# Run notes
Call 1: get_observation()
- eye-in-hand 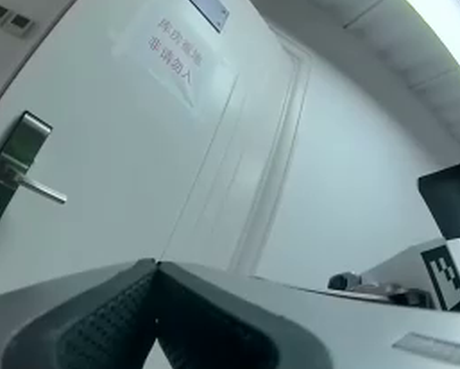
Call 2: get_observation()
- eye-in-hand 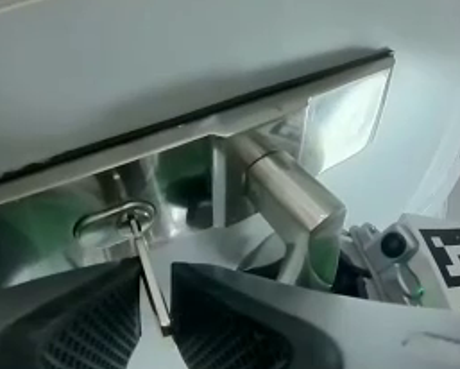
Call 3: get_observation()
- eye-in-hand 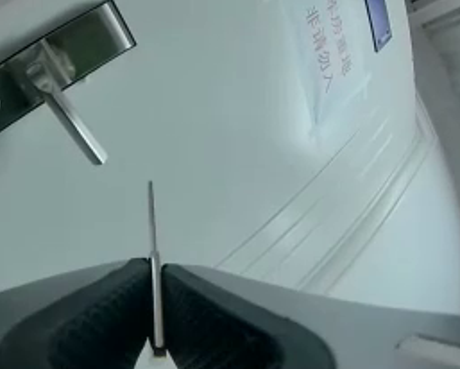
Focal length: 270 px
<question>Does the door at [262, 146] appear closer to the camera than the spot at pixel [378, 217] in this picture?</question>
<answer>yes</answer>
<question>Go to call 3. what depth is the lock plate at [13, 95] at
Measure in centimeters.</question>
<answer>22.2</answer>
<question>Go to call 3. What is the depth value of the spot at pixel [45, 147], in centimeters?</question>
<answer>27.7</answer>
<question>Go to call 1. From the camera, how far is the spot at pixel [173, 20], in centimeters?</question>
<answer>68.2</answer>
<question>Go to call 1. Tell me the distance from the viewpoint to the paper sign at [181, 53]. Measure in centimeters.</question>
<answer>71.8</answer>
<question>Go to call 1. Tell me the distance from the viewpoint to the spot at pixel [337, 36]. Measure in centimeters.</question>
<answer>143.6</answer>
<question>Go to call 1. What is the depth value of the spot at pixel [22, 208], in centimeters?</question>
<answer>45.4</answer>
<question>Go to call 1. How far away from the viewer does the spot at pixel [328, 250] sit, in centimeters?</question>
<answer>120.3</answer>
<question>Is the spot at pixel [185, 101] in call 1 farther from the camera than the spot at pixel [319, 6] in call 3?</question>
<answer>yes</answer>
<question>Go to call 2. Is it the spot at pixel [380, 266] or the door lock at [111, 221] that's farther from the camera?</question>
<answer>spot at pixel [380, 266]</answer>
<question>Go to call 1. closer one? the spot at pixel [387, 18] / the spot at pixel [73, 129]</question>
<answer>spot at pixel [73, 129]</answer>
